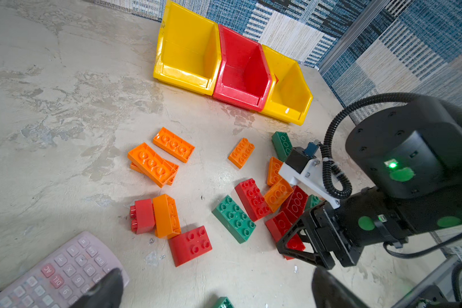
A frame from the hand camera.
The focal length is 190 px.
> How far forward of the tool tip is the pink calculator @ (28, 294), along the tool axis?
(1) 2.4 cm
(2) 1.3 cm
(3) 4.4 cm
3
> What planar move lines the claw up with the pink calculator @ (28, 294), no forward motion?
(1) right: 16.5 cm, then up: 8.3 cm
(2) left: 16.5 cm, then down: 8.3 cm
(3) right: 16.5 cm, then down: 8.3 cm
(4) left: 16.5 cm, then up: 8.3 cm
2
